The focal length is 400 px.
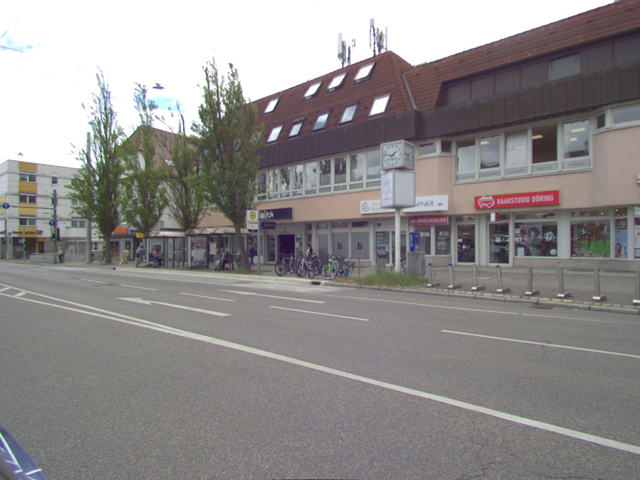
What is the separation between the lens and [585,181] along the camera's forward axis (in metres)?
17.4

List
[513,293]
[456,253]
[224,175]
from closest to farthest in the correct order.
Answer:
[513,293] → [456,253] → [224,175]

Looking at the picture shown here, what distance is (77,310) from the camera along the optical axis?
9051 millimetres

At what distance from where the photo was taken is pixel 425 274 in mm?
14737

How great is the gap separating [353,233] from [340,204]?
2.17 meters

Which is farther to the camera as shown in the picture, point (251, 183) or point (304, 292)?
point (251, 183)

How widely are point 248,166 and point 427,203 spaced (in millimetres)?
10325

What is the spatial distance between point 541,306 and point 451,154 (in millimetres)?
12759

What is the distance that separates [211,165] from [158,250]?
1163 centimetres

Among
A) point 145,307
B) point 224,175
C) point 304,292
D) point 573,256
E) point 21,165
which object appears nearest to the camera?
point 145,307

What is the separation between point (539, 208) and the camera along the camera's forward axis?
18.6 m

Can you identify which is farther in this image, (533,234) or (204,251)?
(204,251)

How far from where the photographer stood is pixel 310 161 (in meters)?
26.5

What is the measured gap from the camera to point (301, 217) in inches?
1065

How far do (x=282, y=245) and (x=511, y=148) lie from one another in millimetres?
23308

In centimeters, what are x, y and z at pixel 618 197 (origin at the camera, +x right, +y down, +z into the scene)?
(1207, -165, 1619)

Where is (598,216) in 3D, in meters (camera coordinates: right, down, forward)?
(12.35, -1.02, 17.80)

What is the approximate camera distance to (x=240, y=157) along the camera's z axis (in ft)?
74.5

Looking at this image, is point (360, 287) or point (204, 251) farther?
point (204, 251)

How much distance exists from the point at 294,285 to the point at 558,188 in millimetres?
12601

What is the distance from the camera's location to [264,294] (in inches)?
497

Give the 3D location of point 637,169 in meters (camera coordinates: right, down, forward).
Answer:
(12.52, -2.71, 15.79)

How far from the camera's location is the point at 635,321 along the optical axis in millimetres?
7665
